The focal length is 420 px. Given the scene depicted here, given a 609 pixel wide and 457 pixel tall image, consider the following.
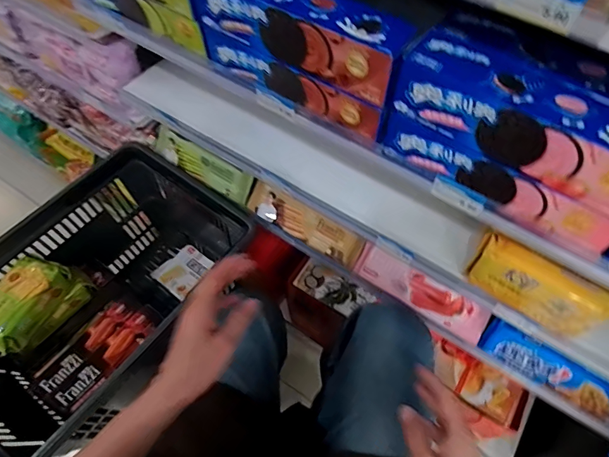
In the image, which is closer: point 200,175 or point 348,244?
point 348,244

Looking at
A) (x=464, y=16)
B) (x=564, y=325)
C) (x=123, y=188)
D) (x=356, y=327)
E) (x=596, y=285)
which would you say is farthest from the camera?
(x=123, y=188)

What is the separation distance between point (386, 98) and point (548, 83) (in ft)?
0.41

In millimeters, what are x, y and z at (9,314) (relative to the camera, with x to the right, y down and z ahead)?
(-446, 130, 660)

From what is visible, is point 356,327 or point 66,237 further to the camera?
point 66,237

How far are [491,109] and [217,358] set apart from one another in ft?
1.08

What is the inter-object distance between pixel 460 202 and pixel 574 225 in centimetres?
9.8

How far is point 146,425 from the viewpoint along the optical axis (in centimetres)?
38.9

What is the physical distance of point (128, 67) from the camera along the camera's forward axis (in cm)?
70.6

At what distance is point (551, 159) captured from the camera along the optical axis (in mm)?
301

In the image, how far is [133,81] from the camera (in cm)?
68.4

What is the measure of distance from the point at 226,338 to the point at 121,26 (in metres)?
0.39

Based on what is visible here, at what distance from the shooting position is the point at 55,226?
754mm

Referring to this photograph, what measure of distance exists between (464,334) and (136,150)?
655 mm

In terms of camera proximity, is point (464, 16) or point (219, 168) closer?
point (464, 16)

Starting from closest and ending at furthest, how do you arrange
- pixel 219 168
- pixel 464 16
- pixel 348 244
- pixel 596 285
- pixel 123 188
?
1. pixel 464 16
2. pixel 596 285
3. pixel 348 244
4. pixel 219 168
5. pixel 123 188

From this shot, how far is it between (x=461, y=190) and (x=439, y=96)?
3.78 inches

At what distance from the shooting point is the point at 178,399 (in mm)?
394

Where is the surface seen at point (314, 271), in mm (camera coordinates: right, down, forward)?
(21, 84, 819)

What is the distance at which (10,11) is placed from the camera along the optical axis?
0.73 m

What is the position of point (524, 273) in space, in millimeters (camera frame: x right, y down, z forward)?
(231, 47, 423)

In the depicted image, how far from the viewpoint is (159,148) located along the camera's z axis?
79.1 cm

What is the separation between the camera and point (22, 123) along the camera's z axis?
3.971 feet
